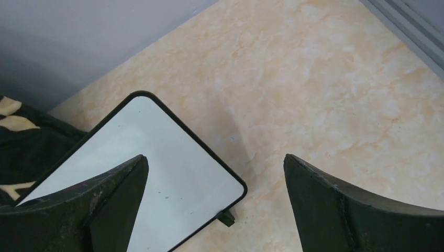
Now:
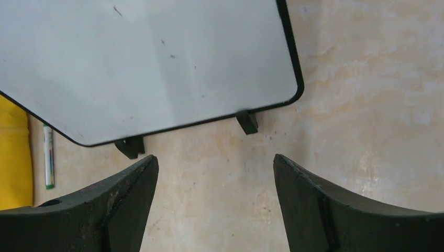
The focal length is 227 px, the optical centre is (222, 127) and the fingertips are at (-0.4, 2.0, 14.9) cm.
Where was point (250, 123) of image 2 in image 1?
[227, 218]
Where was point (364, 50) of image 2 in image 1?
[272, 148]
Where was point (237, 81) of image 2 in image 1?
[208, 196]
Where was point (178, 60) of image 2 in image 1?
[170, 198]
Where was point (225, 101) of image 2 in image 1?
[206, 210]
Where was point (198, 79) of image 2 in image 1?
[185, 204]
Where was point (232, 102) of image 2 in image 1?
[210, 209]
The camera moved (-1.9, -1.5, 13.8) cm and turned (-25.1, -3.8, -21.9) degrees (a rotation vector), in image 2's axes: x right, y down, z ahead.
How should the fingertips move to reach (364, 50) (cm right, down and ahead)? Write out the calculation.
Same point in image 1: (272, 148)
Lens distortion: small
With the camera's turn undone = (272, 148) rotated by (25.1, 3.8, 21.9) degrees = (298, 69)
Disparity in x = 298 - 364 = -66 px
Pixels from centre = 298 - 222 = 76 px
Depth = (focal length * move right - pixels from centre * move ahead) / disparity = (227 * (-1.9) - 76 * 13.8) / (-66) = (-431.3 - 1048.8) / (-66) = -1480.1 / (-66) = 22.4 cm
Right of the camera ~ 14.2 cm
Down from the camera ~ -7.7 cm
From the fingertips = (right, down, depth) - fingertips = (14.2, -7.7, 22.4) - (-0.4, 2.0, 14.9) = (14.6, -9.7, 7.5) cm
Between the fingers? no
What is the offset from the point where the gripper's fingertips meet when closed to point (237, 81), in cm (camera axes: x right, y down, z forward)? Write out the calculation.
Same point in image 1: (208, 196)
Lens distortion: small
With the camera's turn undone = (208, 196) rotated by (25.1, 3.8, 21.9) degrees = (218, 90)
Disparity in x = 218 - 237 = -19 px
Pixels from centre = 218 - 222 = -4 px
Depth = (focal length * move right - pixels from centre * move ahead) / disparity = (227 * (-1.9) - (-4) * 13.8) / (-19) = (-431.3 - (-55.2)) / (-19) = -376.1 / (-19) = 19.8 cm
Right of the camera = (x - centre x) * depth / focal length = (237 - 222) * 19.8 / 227 = 1.3 cm
Down from the camera = (y - centre y) * depth / focal length = (81 - 127) * 19.8 / 227 = -4.0 cm
From the fingertips = (right, down, depth) - fingertips = (1.3, -4.0, 19.8) - (-0.4, 2.0, 14.9) = (1.7, -6.0, 4.9) cm
Between the fingers? no
